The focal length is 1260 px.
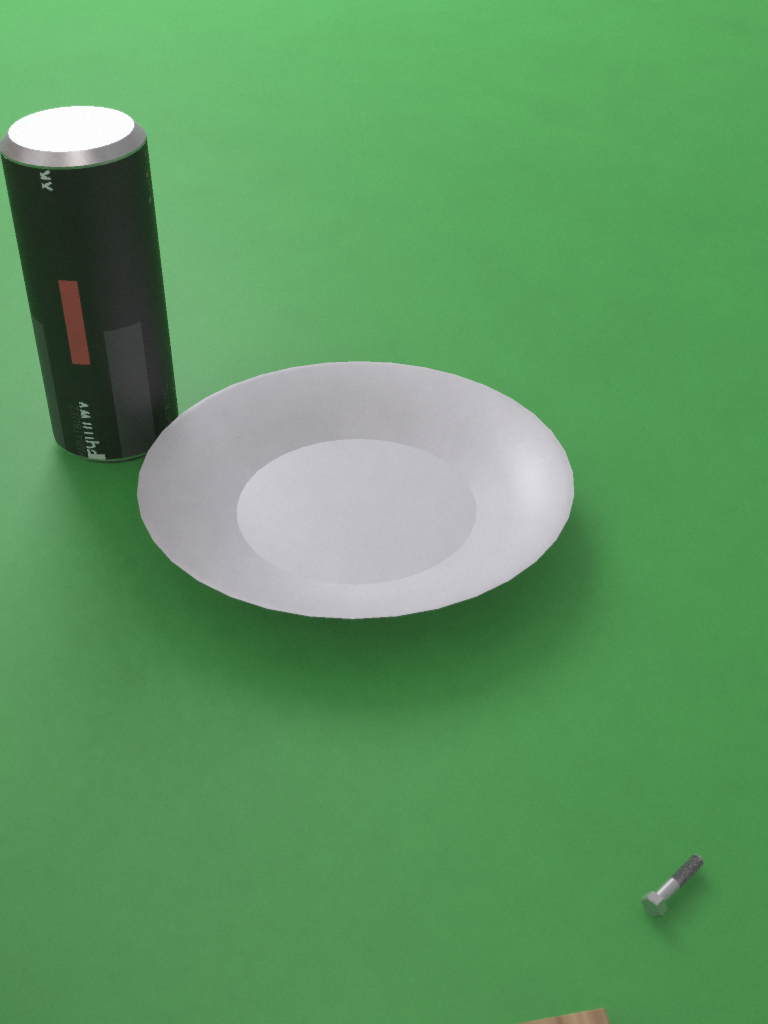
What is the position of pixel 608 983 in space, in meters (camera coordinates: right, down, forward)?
(0.060, 0.125, 0.336)

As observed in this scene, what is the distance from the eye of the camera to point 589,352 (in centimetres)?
59.8

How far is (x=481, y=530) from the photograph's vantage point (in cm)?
48.0

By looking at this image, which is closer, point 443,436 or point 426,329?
point 443,436

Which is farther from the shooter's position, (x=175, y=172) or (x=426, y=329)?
(x=175, y=172)

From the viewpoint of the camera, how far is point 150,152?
793mm

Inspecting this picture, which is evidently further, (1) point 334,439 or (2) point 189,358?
(2) point 189,358

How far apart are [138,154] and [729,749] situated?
291 mm

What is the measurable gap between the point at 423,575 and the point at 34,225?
19.0cm

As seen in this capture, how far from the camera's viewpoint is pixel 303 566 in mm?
466

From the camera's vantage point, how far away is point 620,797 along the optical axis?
38.5 centimetres

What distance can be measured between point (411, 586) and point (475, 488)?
7.0 cm

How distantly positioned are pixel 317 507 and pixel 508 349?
6.11 inches

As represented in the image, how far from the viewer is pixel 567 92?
0.882 meters

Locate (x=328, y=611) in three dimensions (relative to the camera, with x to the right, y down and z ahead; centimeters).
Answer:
(-1.9, 3.3, 42.2)

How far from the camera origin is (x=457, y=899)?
14.03 inches

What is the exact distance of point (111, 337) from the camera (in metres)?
0.486
